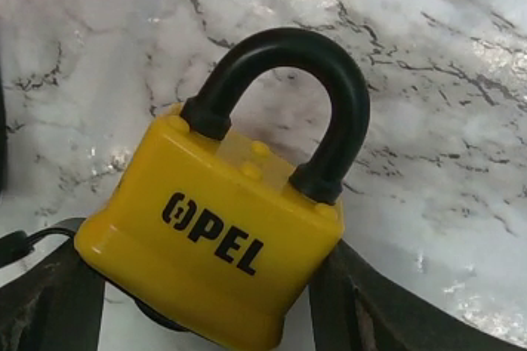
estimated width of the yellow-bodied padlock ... 4.2cm.
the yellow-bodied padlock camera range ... 11.2cm.
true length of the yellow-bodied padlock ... 6.3cm.
